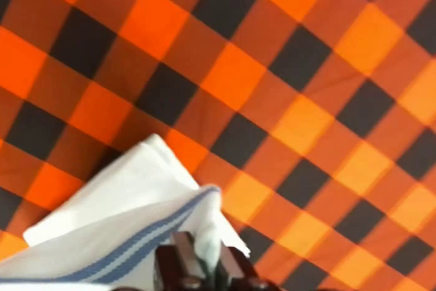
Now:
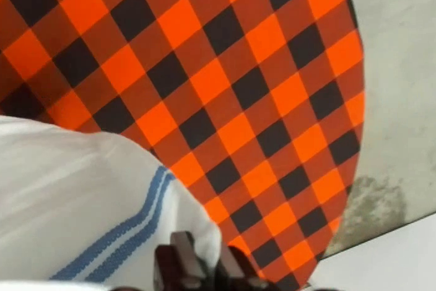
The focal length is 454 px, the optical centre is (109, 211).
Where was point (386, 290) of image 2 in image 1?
out of view
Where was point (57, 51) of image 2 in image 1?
[274, 59]
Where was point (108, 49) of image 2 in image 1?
[343, 27]
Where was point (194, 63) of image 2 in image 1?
out of view
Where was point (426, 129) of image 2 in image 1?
out of view
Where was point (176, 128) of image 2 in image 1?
out of view
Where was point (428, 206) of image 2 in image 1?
out of view
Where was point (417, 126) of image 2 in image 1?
out of view
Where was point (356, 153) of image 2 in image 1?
out of view
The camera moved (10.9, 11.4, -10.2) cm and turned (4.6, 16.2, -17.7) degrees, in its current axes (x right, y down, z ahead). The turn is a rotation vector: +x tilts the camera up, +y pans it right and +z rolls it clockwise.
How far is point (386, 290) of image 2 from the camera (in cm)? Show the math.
Same point in image 1: out of view, so can't triangulate
Estimated depth ≈ 167.7 cm
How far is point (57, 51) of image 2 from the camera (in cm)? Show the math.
Same point in image 1: (274, 59)
Lens distortion: small
With the camera's turn undone = (274, 59) rotated by (-4.6, -16.2, 17.7) degrees = (168, 140)
Parallax in x = 168 − 57 = 111 px
Pixels from centre = 168 − 109 = 59 px
Depth = (focal length × move right − pixels from centre × move ahead) ÷ parallax = (454 × 10.9 − 59 × (-10.2)) ÷ 111 = (4948.6 − (-601.8)) ÷ 111 = 5550.4 ÷ 111 = 50.0 cm
